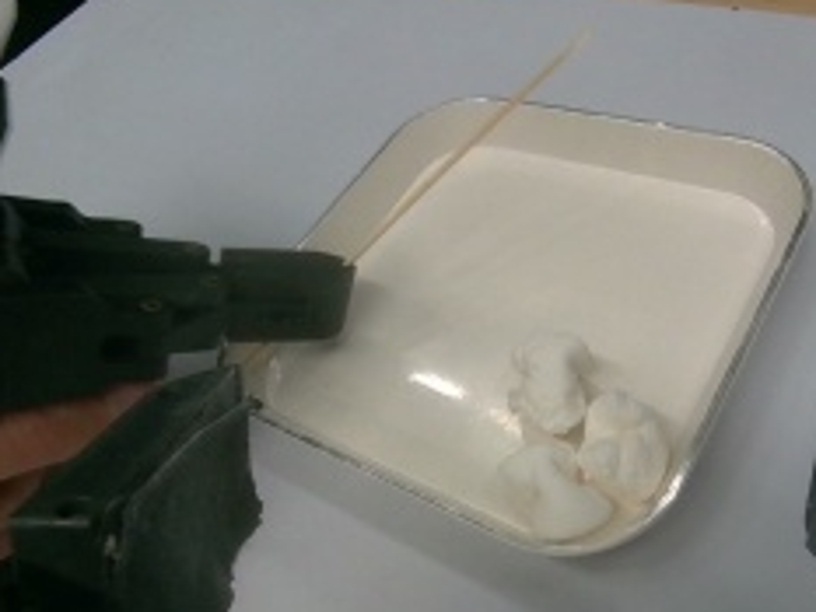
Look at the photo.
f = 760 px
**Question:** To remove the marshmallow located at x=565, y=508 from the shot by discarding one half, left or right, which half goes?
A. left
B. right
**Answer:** B

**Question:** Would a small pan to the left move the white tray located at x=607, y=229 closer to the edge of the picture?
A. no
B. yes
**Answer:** B

